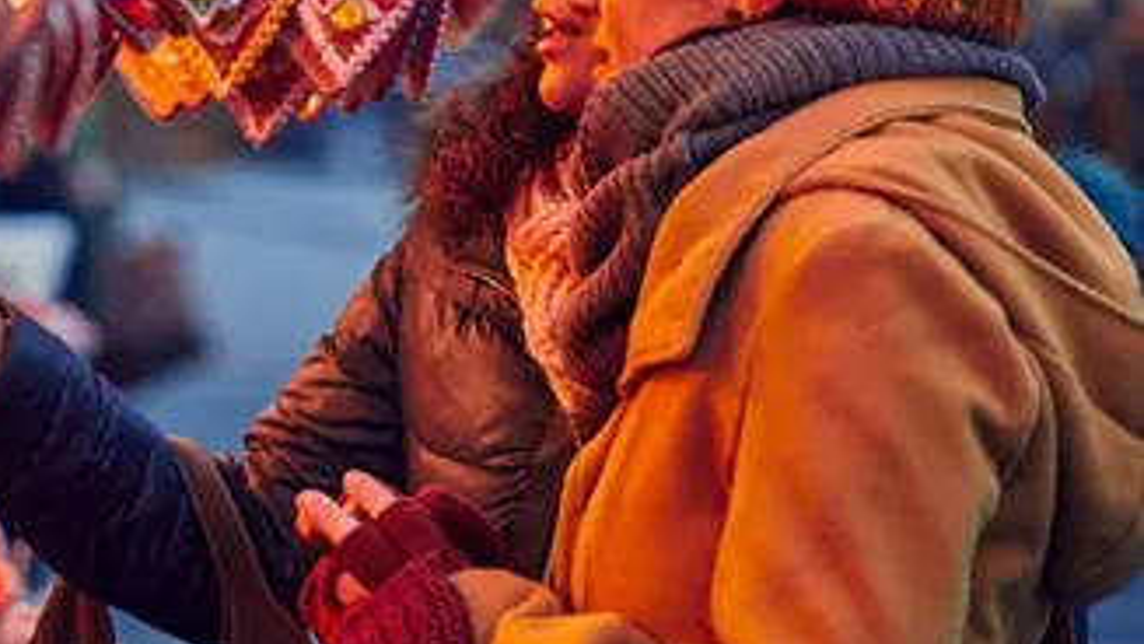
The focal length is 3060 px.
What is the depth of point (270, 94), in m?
3.08
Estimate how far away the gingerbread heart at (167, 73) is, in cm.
305.9
